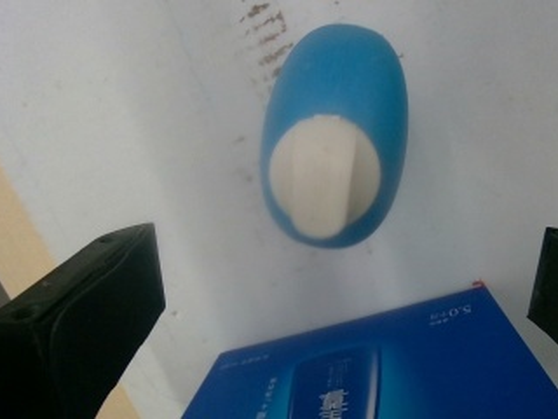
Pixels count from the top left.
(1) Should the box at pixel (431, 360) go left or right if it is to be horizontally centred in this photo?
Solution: Left.
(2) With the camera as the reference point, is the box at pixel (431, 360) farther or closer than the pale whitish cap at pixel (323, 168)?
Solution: Farther.
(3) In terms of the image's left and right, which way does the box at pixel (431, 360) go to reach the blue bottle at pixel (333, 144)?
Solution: Left.
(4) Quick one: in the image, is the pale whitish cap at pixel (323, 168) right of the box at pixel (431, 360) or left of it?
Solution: Left.
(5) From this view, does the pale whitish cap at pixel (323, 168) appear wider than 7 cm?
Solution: No.
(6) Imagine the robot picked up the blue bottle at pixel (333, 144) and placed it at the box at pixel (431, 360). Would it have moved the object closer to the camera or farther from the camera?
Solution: Farther.
